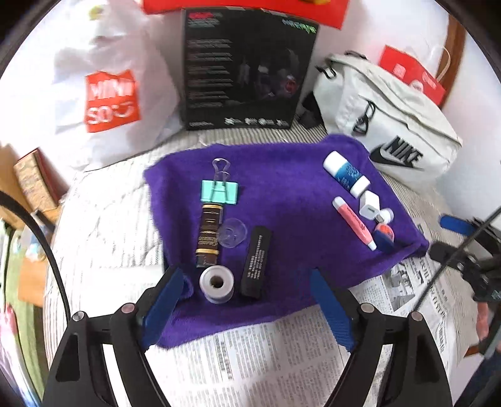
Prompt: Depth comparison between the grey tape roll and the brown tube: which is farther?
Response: For the grey tape roll versus the brown tube, the deeper object is the brown tube.

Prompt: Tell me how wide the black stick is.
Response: To fit around the black stick, the fingers should spread 0.8 in.

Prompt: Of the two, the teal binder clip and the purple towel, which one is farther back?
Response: Of the pair the teal binder clip and the purple towel, the one farther out is the purple towel.

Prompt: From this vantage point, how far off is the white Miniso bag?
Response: The white Miniso bag is at a depth of 6.2 in.

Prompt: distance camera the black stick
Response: In camera coordinates, the black stick has a depth of 7.4 in.

